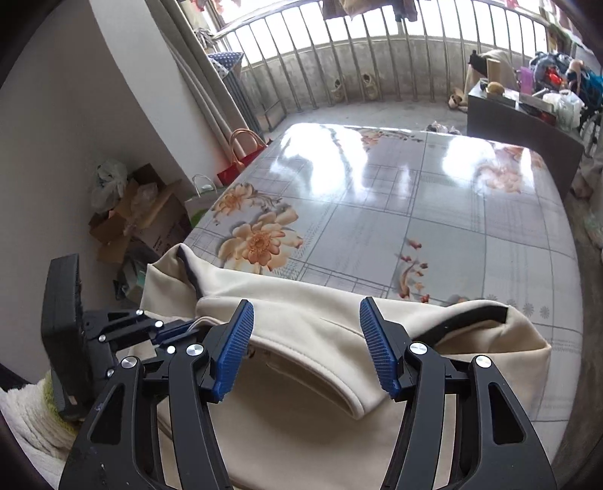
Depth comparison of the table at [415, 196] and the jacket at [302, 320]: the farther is the table.
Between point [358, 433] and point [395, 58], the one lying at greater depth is point [395, 58].
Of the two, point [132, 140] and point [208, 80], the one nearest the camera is point [132, 140].
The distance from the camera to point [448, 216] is 250 millimetres.
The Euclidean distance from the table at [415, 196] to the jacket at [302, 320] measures 222 millimetres.
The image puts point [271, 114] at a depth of 1739 millimetres.
